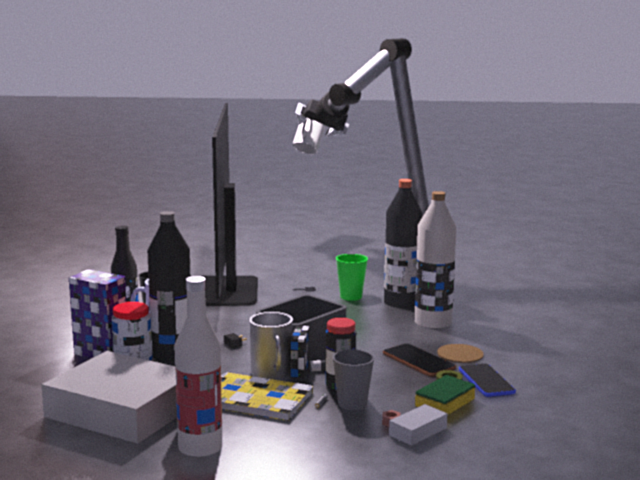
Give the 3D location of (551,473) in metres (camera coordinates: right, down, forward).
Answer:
(0.378, 0.381, 1.529)

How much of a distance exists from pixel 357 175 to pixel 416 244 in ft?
5.34

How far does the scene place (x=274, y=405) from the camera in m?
1.73

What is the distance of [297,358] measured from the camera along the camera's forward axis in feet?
6.16

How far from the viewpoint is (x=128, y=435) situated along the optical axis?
5.323 feet

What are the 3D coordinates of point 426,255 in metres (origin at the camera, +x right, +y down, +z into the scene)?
(0.243, 0.035, 2.132)

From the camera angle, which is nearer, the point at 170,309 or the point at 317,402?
the point at 317,402

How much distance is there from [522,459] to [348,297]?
33.51 inches

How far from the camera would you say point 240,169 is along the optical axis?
156.60 inches

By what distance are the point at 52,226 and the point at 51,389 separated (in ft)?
4.72

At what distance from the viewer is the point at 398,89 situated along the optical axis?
7.683ft

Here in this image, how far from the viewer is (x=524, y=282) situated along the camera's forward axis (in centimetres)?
250.3

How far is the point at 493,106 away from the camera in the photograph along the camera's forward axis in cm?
606.2

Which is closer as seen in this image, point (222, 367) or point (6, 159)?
point (222, 367)

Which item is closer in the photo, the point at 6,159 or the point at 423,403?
the point at 423,403

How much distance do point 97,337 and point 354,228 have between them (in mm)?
1249

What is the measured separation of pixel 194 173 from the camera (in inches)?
153.09
